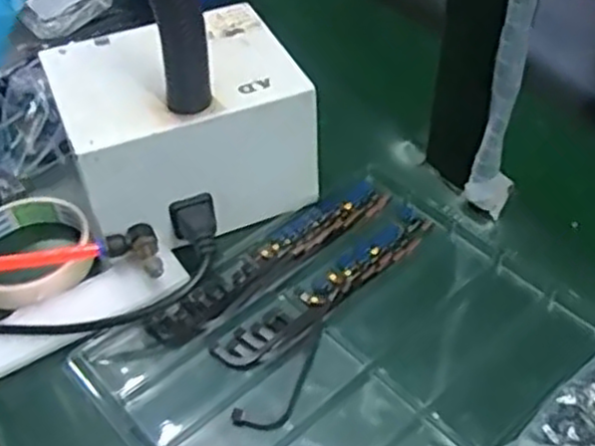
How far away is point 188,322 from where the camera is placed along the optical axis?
1.520 ft

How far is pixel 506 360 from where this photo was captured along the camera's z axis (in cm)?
43.7

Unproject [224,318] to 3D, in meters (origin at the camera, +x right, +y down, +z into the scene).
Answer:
(-0.046, 0.060, 0.462)

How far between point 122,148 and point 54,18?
0.38 m

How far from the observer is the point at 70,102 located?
477 millimetres

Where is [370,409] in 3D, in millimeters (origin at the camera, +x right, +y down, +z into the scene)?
(42, 107, 415)

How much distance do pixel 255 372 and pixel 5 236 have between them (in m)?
0.23

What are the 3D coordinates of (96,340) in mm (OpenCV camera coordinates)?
(-125, 73, 456)

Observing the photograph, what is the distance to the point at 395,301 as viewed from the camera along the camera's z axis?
0.47 m

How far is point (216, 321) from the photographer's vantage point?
461 millimetres

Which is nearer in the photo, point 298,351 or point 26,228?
point 298,351

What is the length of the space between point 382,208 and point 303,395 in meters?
0.17

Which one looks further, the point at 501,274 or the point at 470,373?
the point at 501,274

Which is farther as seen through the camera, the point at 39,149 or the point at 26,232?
the point at 39,149

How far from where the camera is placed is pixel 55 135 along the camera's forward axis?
583 mm

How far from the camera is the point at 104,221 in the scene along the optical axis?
18.63 inches

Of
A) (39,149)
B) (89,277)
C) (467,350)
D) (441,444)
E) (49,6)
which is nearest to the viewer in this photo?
(441,444)

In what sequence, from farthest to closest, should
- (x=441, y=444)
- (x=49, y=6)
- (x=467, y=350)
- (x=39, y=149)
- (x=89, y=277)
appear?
(x=49, y=6)
(x=39, y=149)
(x=89, y=277)
(x=467, y=350)
(x=441, y=444)

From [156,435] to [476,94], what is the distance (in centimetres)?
29.4

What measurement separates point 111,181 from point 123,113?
4.3 cm

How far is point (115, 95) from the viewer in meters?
0.48

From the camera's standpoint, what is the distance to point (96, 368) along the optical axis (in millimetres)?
449

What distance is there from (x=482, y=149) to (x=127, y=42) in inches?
10.20
